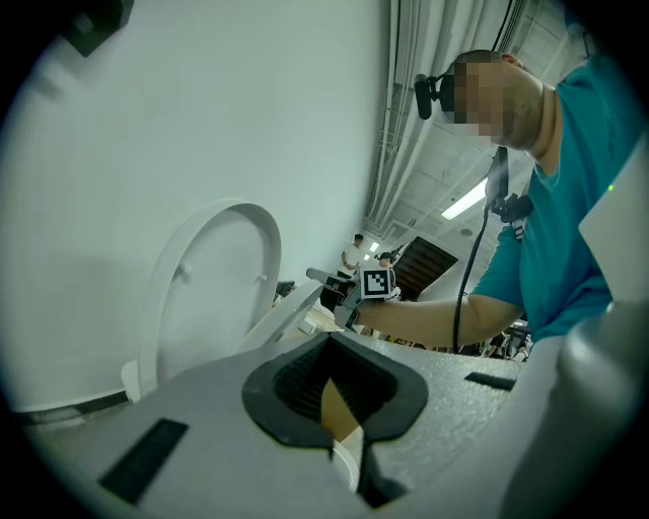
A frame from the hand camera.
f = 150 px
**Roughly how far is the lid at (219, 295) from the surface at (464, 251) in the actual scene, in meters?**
It comes to 4.1m.

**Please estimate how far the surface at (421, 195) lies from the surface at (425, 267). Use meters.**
About 2.0m.

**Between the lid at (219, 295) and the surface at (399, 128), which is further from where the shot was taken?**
The surface at (399, 128) is further.

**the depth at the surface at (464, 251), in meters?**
2.7m, roughly.

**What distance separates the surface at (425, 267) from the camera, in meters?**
It's roughly 3.5m from the lens.

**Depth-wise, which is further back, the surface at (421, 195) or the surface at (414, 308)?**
The surface at (421, 195), by depth.

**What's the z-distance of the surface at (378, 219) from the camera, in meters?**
It's about 3.3m away.

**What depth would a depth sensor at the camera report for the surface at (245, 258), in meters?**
0.4m, roughly.

